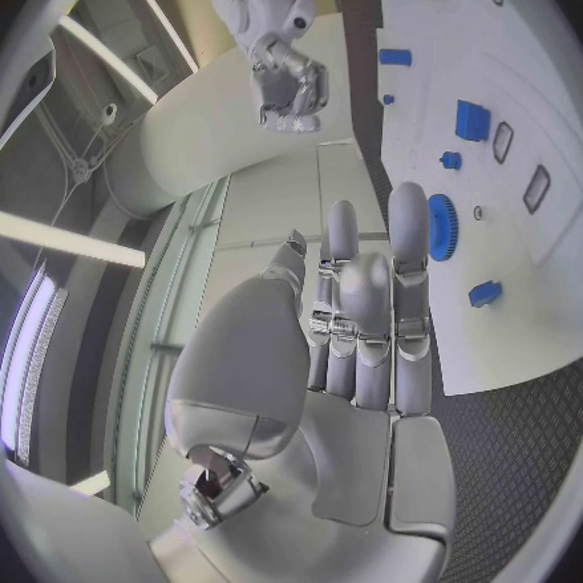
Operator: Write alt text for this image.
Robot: Fisheye view of a silver-grey robotic hand beside a white table scattered with blue parts, with another robotic hand at the top.
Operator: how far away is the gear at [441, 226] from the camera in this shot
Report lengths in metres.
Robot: 0.14 m
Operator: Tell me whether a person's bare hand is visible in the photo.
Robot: No, the only hands in view are robotic ones.
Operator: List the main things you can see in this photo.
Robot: In view are two robotic hands, a white table with several blue parts on it, a dark textured floor, and bright strip lights.
